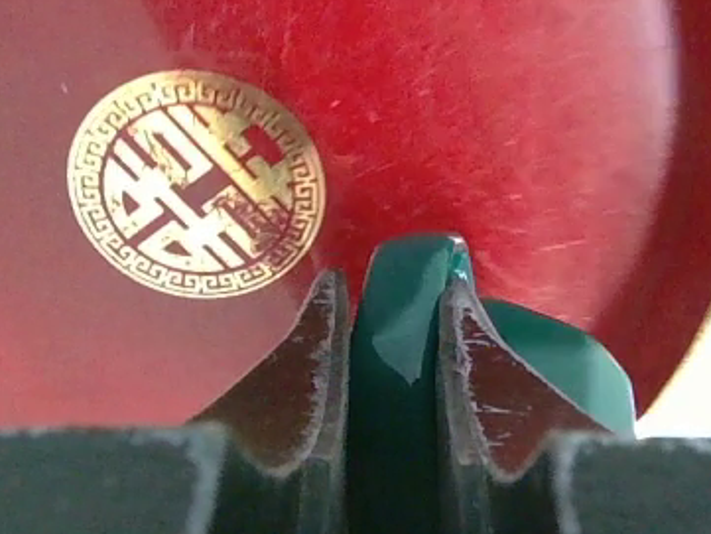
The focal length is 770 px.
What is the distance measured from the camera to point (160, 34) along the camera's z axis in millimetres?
197

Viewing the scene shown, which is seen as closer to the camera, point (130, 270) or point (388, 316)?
point (388, 316)

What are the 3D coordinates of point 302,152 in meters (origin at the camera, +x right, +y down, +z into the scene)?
(-0.015, -0.032, 0.215)

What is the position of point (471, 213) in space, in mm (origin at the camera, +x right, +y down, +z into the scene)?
(34, -16, 226)

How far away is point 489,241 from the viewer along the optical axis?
0.231 meters

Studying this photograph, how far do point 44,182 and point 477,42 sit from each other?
125 mm

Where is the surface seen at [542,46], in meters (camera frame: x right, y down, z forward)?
(0.050, -0.059, 0.199)

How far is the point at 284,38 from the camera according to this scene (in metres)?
0.198

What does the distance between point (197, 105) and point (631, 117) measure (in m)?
0.120

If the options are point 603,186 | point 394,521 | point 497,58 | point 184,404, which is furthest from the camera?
point 184,404

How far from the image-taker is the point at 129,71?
7.96 inches

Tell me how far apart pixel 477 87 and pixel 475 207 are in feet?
0.121

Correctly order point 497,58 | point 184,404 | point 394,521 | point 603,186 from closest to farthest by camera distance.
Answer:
1. point 394,521
2. point 497,58
3. point 603,186
4. point 184,404

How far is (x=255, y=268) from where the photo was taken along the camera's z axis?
234mm

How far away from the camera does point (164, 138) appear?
0.695 feet

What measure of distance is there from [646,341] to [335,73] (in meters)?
0.128

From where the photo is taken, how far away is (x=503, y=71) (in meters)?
0.203

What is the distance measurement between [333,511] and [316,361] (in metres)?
0.026

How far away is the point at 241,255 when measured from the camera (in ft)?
0.760

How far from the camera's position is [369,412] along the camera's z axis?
0.122 meters

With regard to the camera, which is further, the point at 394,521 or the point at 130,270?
the point at 130,270

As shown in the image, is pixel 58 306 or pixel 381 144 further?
pixel 58 306

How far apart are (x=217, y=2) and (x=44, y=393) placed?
0.463 feet
